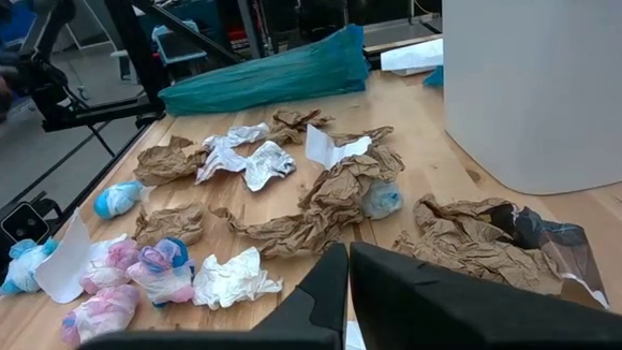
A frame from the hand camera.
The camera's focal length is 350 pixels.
Question: Which side of the gripper, right or left, faces toward the white scrap at (x=232, y=282) in the camera image?
Answer: Left

Question: If the image is covered over from the top downward, is the white scrap at (x=232, y=282) hidden before the smaller brown scrap at (x=173, y=221)?
Answer: No

